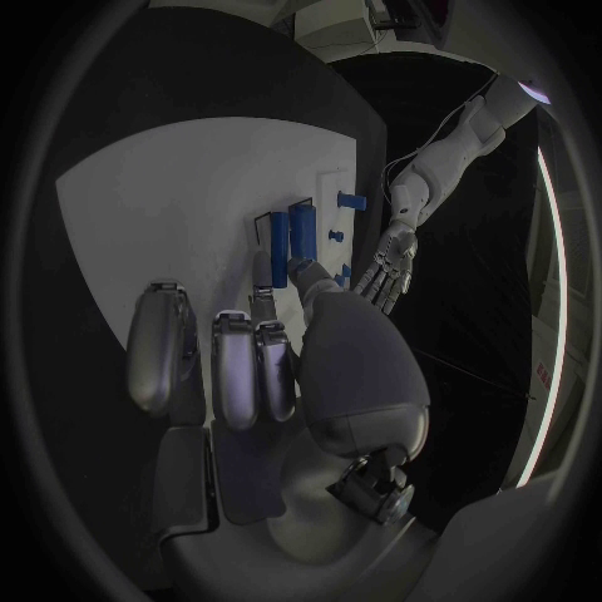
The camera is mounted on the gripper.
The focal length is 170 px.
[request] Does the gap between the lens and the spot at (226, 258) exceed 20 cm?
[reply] Nope.
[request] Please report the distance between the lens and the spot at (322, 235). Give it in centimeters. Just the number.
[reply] 23.1
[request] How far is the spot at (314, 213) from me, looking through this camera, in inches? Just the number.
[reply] 6.1
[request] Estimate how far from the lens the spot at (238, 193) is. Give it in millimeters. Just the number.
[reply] 121
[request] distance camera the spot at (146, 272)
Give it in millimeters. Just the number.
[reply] 80
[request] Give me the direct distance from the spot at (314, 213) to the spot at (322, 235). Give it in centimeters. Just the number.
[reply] 7.9
